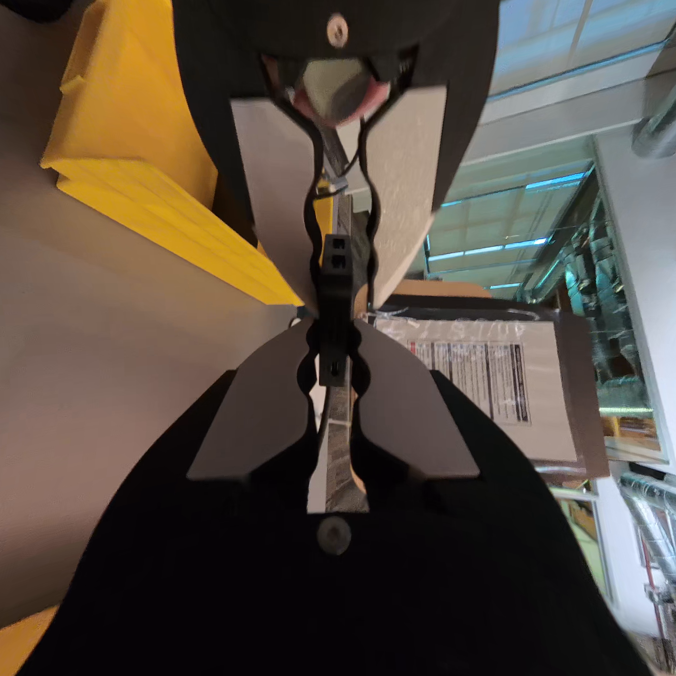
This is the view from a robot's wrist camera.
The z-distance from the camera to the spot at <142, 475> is 6.4 centimeters.
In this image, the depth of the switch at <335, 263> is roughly 12.3 centimeters.
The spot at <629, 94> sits 246.5 centimeters from the camera.
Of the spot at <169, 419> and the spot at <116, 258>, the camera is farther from the spot at <169, 419>.
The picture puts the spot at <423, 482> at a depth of 6.3 centimeters.
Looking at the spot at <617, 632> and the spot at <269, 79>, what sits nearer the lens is the spot at <617, 632>.
